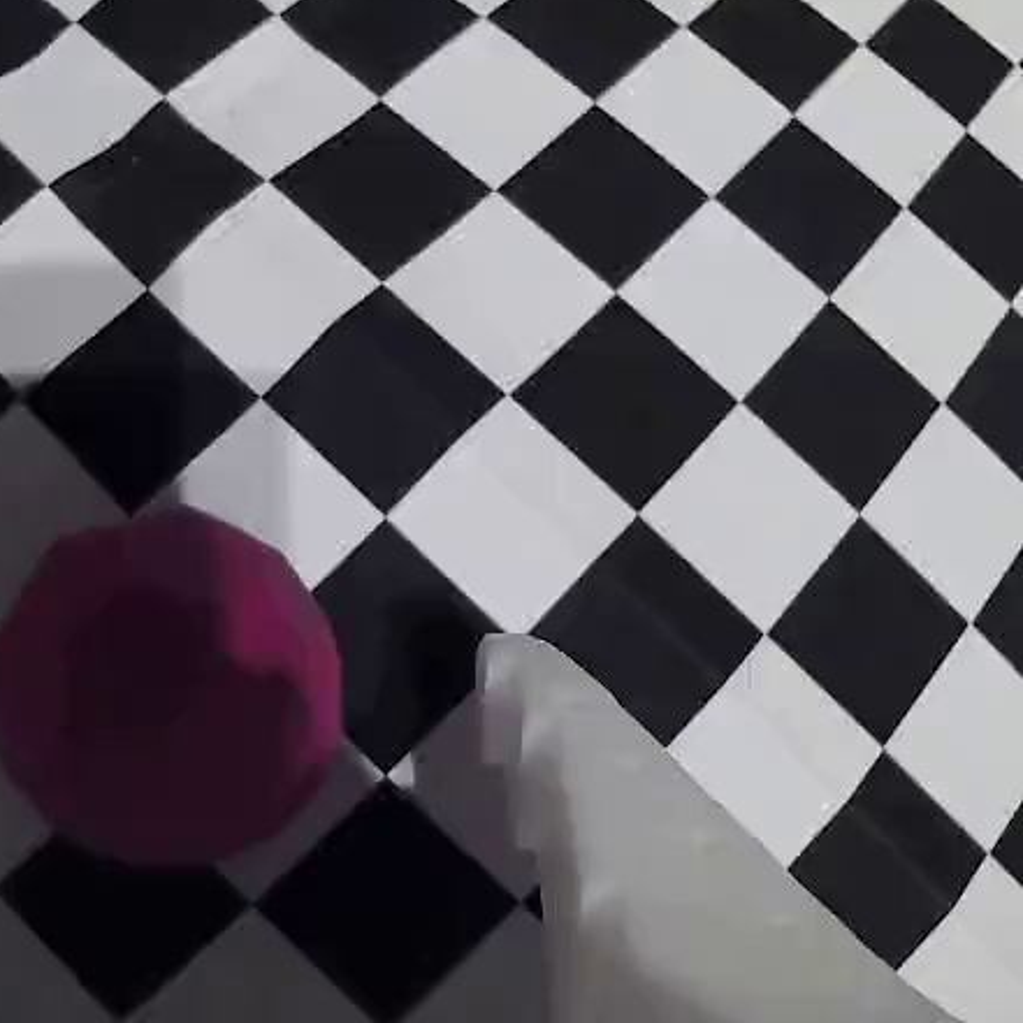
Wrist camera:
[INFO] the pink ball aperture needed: 3.2cm
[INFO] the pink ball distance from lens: 10.6cm
